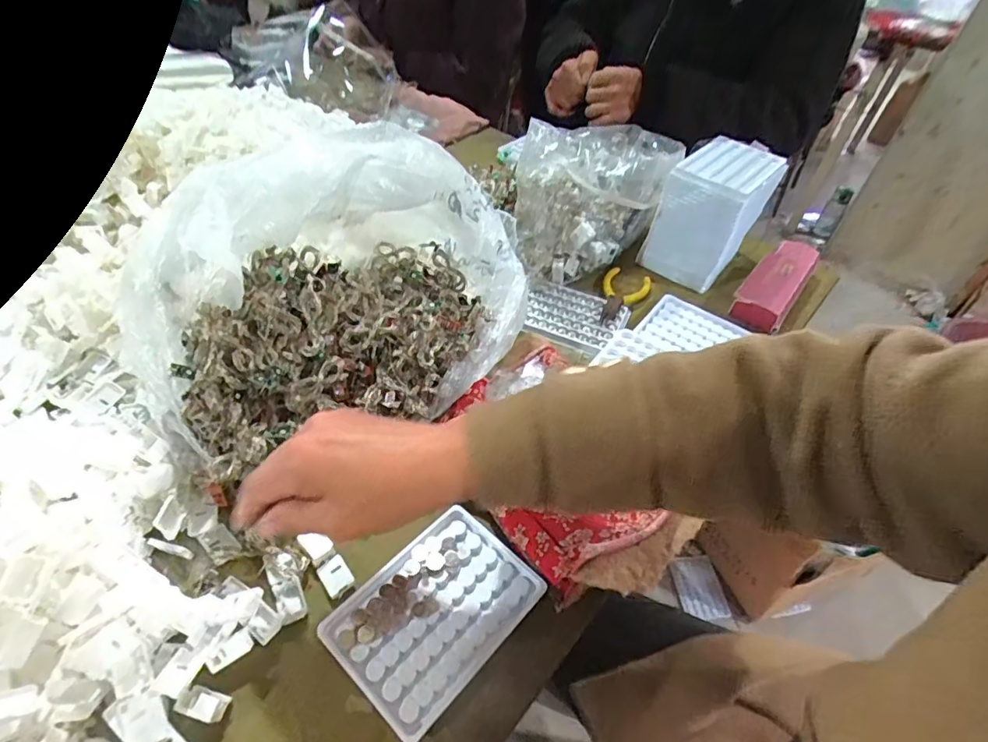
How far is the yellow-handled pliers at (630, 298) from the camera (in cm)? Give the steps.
Opposite edges: (615, 266), (615, 318)
Real size parallel to the image plane: about 6.1 cm
Size in the image = 318 - 266 = 52 px
Focal length: about 530 px
Depth = focal length * real size / size in the image = 530 * 6.1 / 52 = 62.2 cm
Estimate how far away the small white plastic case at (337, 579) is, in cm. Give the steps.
Opposite edges: (325, 561), (345, 593)
Real size parallel to the image plane: about 2.7 cm
Size in the image = sqrt((345 - 325)^2 + (593 - 561)^2) = 38 px
Depth = focal length * real size / size in the image = 530 * 2.7 / 38 = 37.7 cm
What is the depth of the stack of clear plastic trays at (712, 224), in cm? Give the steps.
Opposite edges: (755, 142), (669, 280)
Real size parallel to the image plane: about 19.7 cm
Size in the image = sqrt((755 - 669)^2 + (280 - 142)^2) = 163 px
Depth = focal length * real size / size in the image = 530 * 19.7 / 163 = 64.1 cm
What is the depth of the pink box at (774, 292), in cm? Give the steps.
Opposite edges: (801, 241), (748, 329)
Real size parallel to the image plane: about 12.4 cm
Size in the image = sqrt((801 - 748)^2 + (329 - 241)^2) = 103 px
Depth = focal length * real size / size in the image = 530 * 12.4 / 103 = 63.8 cm
